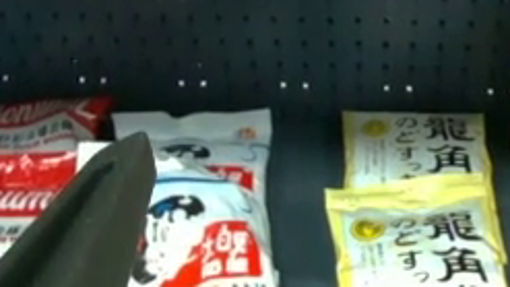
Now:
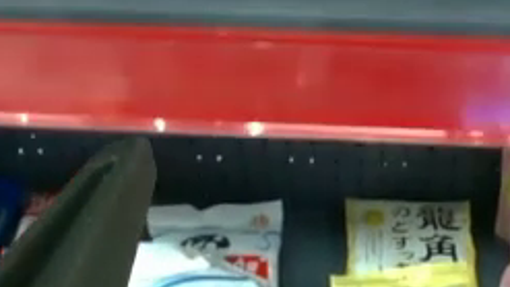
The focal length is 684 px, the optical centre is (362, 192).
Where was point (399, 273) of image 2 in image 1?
[405, 185]
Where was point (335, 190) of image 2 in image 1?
[331, 101]
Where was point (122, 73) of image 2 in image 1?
out of view
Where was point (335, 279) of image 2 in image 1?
[331, 193]
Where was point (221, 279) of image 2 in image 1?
[197, 182]
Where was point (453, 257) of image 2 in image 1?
[466, 168]
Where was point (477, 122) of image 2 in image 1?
out of view
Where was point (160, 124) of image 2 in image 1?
out of view
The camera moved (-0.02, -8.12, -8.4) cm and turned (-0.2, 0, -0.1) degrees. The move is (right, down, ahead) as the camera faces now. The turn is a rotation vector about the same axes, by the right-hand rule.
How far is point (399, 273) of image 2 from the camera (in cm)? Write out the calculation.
In image 1: (405, 185)
Lens distortion: small
With the camera's turn undone = (405, 185) rotated by (0.2, 0, 0.1) degrees = (405, 183)
Disparity in y = 183 − 273 = -90 px
Pixels from centre = 183 − 192 = -9 px
Depth = (focal length × move down − pixels from centre × move ahead) ÷ disparity = (684 × (-8.12) − (-9) × (-8.4)) ÷ (-90) = (-5554.08 − 75.6) ÷ (-90) = -5629.68 ÷ (-90) = 62.6 cm
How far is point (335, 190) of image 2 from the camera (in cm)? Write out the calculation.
In image 1: (331, 101)
Lens distortion: small
With the camera's turn undone = (331, 101) rotated by (0.2, 0, 0.1) degrees = (331, 99)
Disparity in y = 99 − 190 = -91 px
Pixels from centre = 99 − 192 = -93 px
Depth = (focal length × move down − pixels from centre × move ahead) ÷ disparity = (684 × (-8.12) − (-93) × (-8.4)) ÷ (-91) = (-5554.08 − 781.2) ÷ (-91) = -6335.28 ÷ (-91) = 69.6 cm
